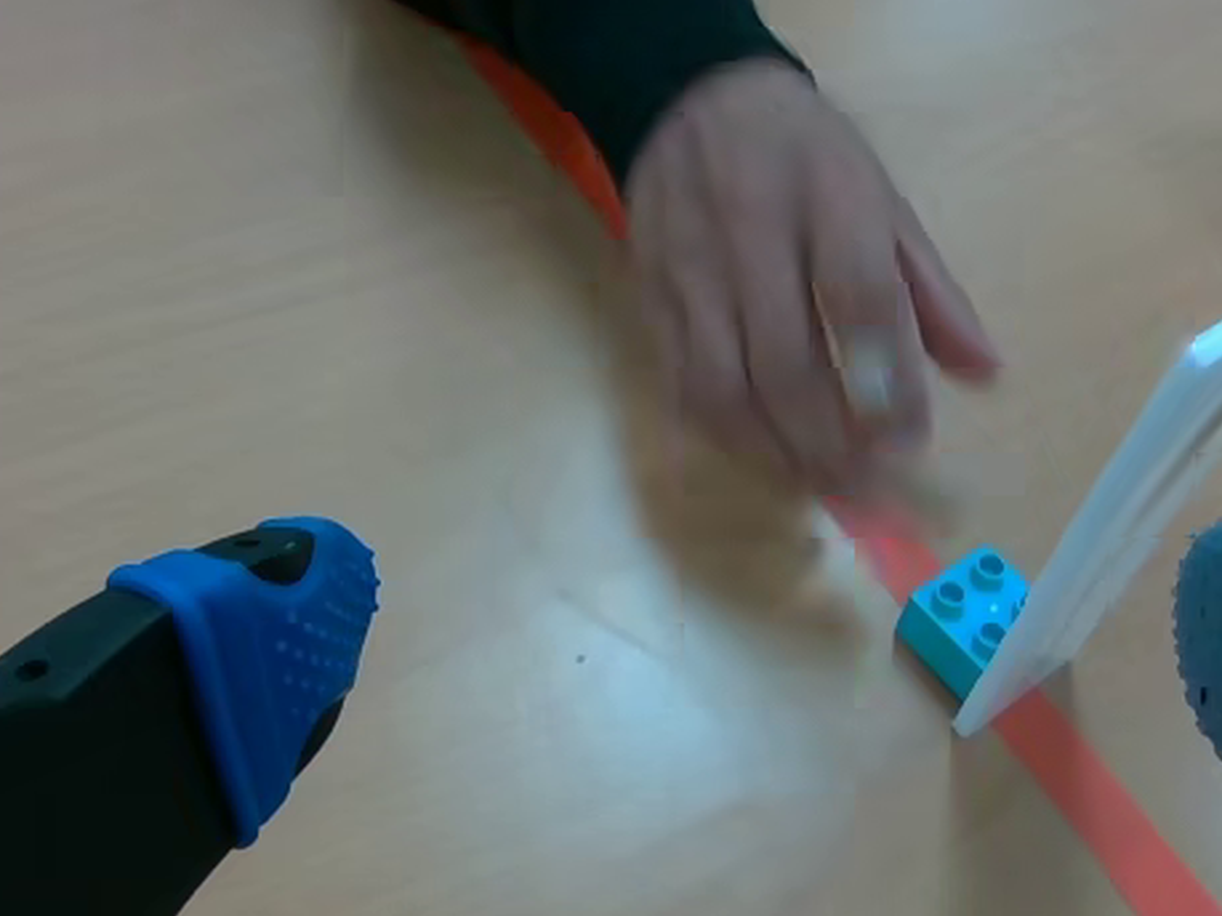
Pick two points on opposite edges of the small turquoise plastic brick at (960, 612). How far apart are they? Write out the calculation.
Actual size ≈ 3.7 cm
Opposite edges: (926, 667), (997, 554)
Size in the image = √((997 - 926)² + (667 - 554)²) = 133 px
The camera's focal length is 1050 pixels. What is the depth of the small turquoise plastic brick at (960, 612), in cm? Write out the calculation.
Depth = focal length × actual size / size in the image = 1050 × 3.7 / 133 = 29.2 cm
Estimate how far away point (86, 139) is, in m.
0.385
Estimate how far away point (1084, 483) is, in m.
0.330
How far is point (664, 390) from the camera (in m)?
0.339
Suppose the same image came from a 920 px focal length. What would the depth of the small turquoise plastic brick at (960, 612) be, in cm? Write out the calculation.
Depth = focal length × actual size / size in the image = 920 × 3.7 / 133 = 25.6 cm
